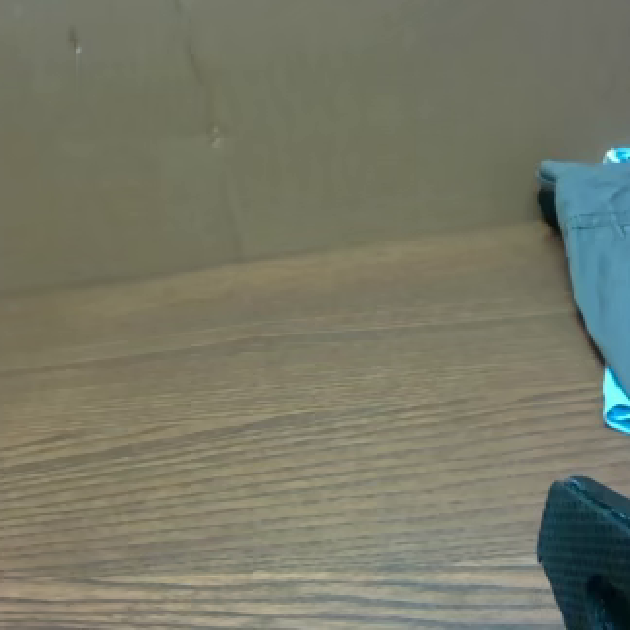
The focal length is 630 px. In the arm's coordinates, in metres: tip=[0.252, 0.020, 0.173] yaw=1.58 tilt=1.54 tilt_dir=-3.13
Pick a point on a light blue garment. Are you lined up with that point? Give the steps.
Light blue garment: at (623, 415)
Where the gripper would land if lowered vertically: below the picture
Gap right in the picture: about 0.172 m
Gap up in the picture: about 0.206 m
Picture right, in the arm's axes = (cos(yaw), sin(yaw)) = (cos(1.58), sin(1.58)) = (-0.009, 1.000)
Picture up, in the arm's axes = (-sin(yaw), cos(yaw)) = (-1.000, -0.009)
Move = gap right * picture right + gap up * picture up = 0.172 * (-0.009, 1.000) + 0.206 * (-1.000, -0.009) = (-0.208, 0.170) m
Goal = tip + move = (0.252, 0.020) + (-0.208, 0.170) = (0.044, 0.190) m
Length of the move = sqrt((-0.208)^2 + 0.170^2) = 0.269 m
Lined up (within 0.02 m)? 0.269 >= 0.02, so no
